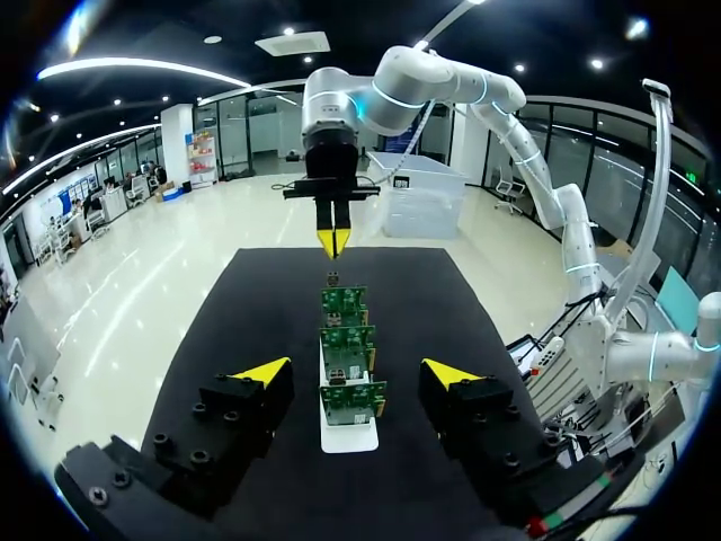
**I need to know if point x=459, y=278 is closer than 35 cm to the camera. Reply YES or NO.**
NO.

**Tell me the distance between point x=459, y=278 and point x=329, y=290. Measure in centimetres.**
44.6 cm.

**Range to point x=274, y=287? Measure in centimetres.**
56.3 cm.

**Of point x=522, y=130 and point x=456, y=233, which is a longer way from the camera?**
Point x=456, y=233.

**What's the camera depth reading for point x=174, y=178? Measure in centimetres.**
403.3 cm.

**Point x=479, y=271 is how far from the camera? Measure in centimetres.**
222.9 cm.

